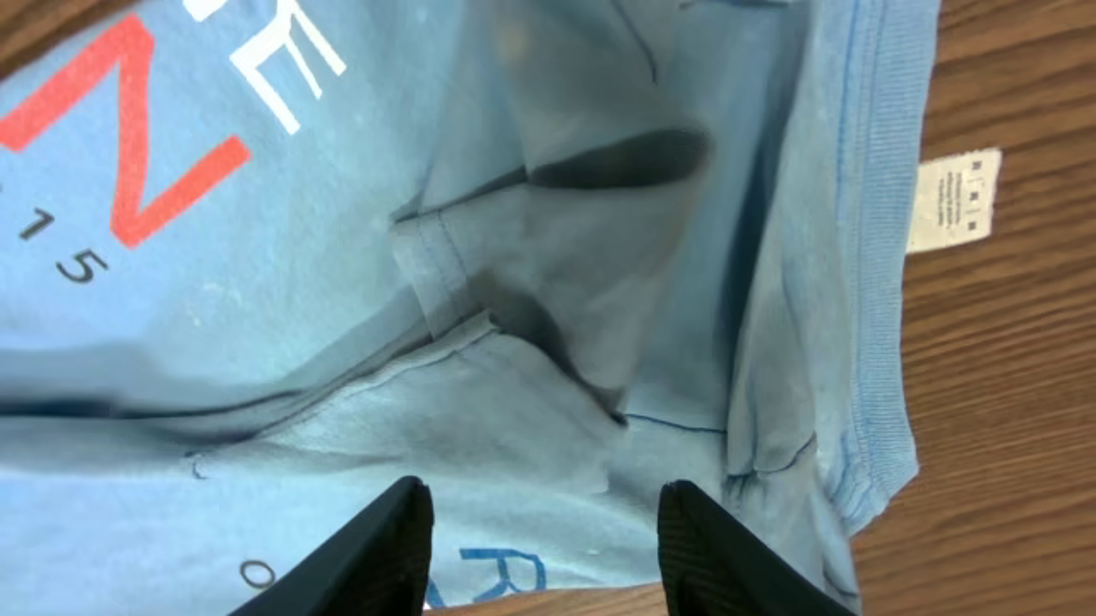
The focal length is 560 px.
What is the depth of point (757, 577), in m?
0.061
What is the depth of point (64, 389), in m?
0.193
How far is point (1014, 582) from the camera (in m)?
0.218
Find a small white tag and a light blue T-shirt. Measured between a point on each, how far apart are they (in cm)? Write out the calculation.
Small white tag: at (956, 178), depth ≈ 15.5 cm
Light blue T-shirt: at (470, 245), depth ≈ 16.6 cm
Gap across the image ≈ 13.9 cm
Depth gap = 16.6 − 15.5 = 1.1 cm
Straight-line distance = √(gap across the image² + depth gap²) = √(13.9² + 1.1²) = 13.9 cm
